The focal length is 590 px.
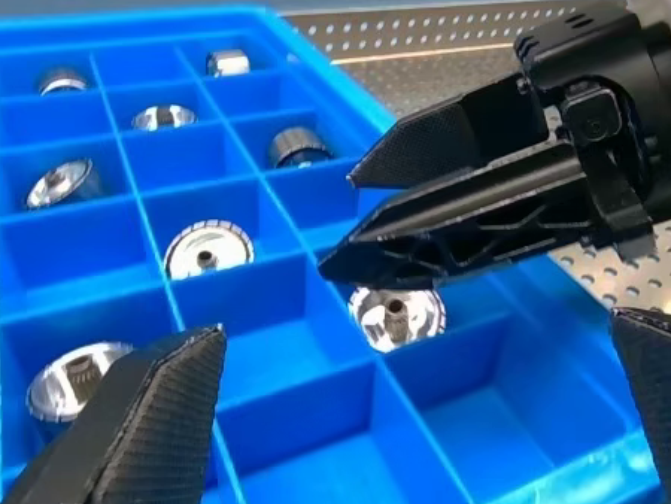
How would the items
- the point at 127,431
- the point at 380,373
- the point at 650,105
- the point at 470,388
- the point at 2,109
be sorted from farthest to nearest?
the point at 2,109 > the point at 470,388 > the point at 380,373 > the point at 650,105 > the point at 127,431

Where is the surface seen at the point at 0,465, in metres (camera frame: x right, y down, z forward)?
(-0.083, 0.053, 0.148)

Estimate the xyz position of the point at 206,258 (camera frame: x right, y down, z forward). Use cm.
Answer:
(-4.7, 0.3, 21.9)

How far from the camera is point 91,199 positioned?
250 mm

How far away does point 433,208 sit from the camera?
0.14 meters

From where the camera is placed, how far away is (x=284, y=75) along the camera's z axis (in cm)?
32.9

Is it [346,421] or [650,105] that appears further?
[346,421]

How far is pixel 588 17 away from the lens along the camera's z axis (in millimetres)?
150

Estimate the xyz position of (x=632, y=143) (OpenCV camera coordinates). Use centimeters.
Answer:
(7.2, -2.6, 13.8)

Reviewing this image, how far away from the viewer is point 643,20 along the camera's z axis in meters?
0.15

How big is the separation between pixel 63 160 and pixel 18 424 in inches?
5.17

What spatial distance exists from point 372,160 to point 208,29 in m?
0.19

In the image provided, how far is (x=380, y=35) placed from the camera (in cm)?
50.0

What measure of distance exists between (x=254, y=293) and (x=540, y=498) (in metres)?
0.12

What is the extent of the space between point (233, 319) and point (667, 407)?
158 millimetres

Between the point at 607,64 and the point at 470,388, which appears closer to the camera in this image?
the point at 607,64

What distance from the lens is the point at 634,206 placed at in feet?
0.43

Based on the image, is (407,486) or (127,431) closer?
(127,431)

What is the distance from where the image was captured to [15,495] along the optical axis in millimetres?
62

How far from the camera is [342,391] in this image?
0.578 feet

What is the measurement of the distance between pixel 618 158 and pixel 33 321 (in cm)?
17.3

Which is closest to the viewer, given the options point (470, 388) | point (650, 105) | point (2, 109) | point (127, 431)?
point (127, 431)

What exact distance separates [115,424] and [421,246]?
0.303 feet
